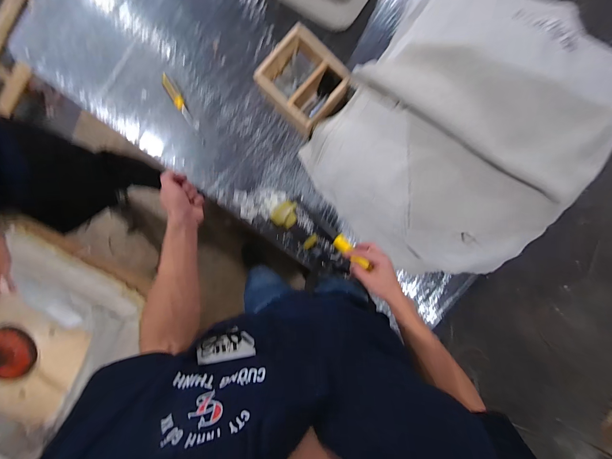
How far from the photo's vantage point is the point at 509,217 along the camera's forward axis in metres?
0.68

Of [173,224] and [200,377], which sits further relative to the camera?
[173,224]

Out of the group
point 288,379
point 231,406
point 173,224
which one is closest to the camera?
point 231,406

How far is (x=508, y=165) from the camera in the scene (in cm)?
64.5

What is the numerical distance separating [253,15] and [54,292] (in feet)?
3.27

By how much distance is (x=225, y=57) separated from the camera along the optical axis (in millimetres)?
888

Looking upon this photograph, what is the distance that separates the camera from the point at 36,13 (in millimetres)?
916

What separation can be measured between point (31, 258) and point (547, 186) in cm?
124.2

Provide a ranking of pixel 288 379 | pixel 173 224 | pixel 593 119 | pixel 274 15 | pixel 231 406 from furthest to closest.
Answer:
pixel 274 15, pixel 593 119, pixel 173 224, pixel 288 379, pixel 231 406

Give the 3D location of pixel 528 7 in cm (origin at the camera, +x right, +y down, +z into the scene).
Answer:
(56.5, -56.3, 68.1)

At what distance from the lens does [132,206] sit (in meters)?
1.53

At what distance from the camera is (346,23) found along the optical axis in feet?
2.74

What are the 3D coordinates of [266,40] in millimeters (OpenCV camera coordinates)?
(-131, -625, 888)

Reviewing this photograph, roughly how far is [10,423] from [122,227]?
1017mm

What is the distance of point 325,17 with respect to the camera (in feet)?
2.75

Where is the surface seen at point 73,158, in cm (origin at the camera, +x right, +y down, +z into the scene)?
(-81.0, -24.8, 93.2)

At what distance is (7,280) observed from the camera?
2.131 ft

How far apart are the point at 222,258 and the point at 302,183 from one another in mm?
758

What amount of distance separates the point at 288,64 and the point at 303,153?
10.59 inches

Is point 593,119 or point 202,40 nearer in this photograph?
point 593,119

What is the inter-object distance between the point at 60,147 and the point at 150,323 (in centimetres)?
85.4

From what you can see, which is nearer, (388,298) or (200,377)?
(200,377)

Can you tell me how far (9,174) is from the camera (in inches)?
27.97
